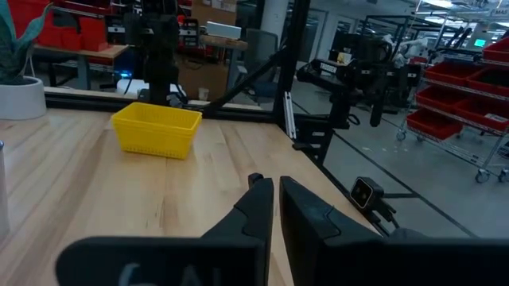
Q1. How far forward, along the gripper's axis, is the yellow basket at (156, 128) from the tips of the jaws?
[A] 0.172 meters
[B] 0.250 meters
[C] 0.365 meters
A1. C

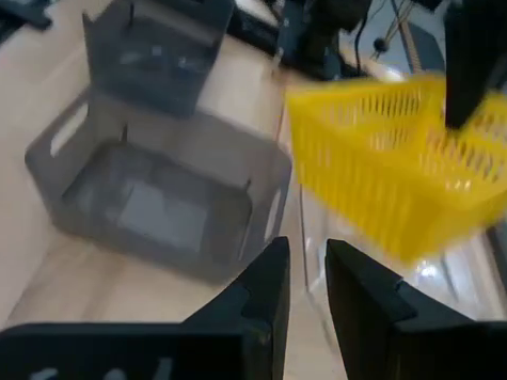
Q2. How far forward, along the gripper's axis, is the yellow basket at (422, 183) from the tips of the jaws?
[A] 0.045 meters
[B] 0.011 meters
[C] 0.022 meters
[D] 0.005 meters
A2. A

